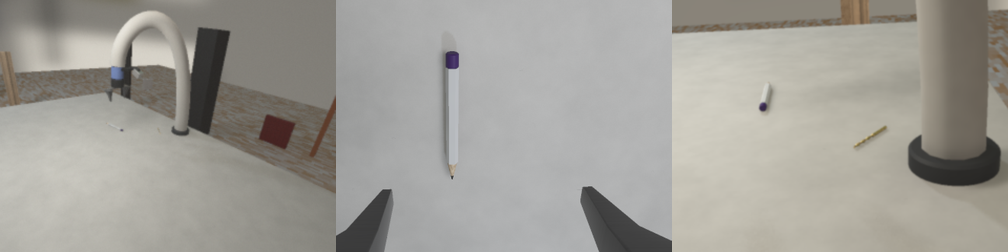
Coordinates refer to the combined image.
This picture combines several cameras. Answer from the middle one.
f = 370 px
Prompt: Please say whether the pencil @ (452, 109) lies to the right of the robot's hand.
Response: No

